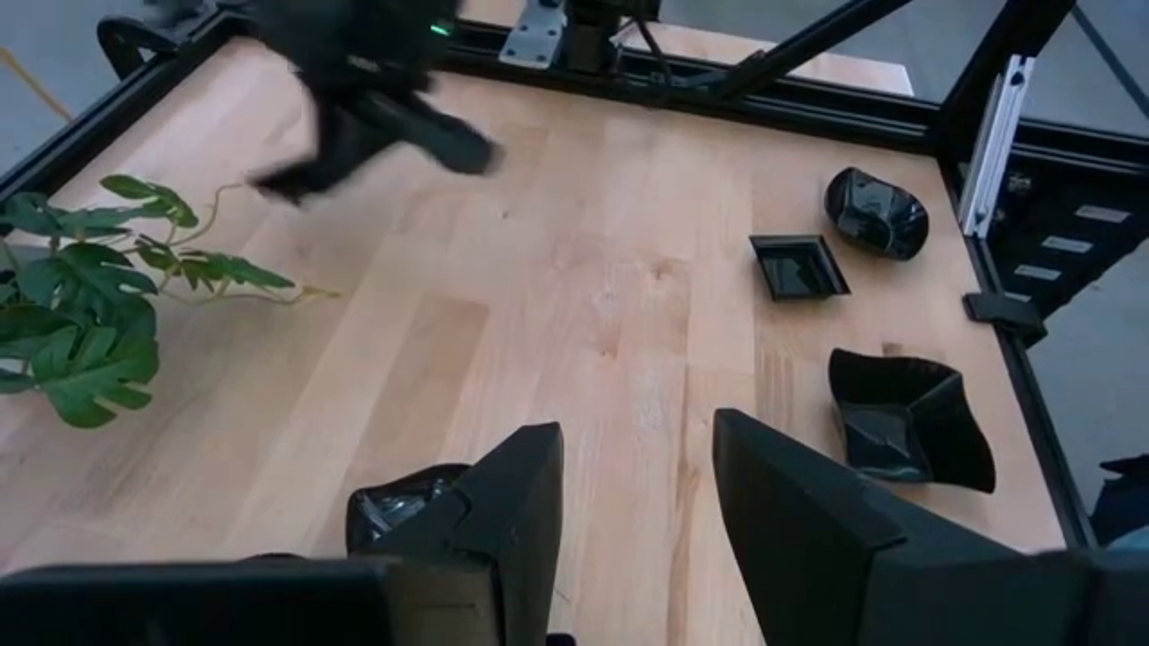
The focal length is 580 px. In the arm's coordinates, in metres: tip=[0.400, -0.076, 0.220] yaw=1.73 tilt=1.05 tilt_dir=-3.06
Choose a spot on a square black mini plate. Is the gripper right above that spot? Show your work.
Square black mini plate: at (796, 259)
Going straight down, the gripper lands: below the picture
Error right in the picture ≈ 0.179 m
Error up in the picture ≈ 0.270 m
Picture right, in the arm's axes = (cos(yaw), sin(yaw)) = (cos(1.73), sin(1.73)) = (-0.159, 0.987)
Picture up, in the arm's axes = (-sin(yaw), cos(yaw)) = (-0.987, -0.159)
Move = error right · picture right + error up · picture up = 0.179 · (-0.159, 0.987) + 0.270 · (-0.987, -0.159) = (-0.295, 0.134) m
Target = tip + move = (0.400, -0.076) + (-0.295, 0.134) = (0.105, 0.058) m
Distance to move = √((-0.295)² + 0.134²) = 0.324 m
Lined up (within 0.02 m)? 0.324 ≥ 0.02, so no
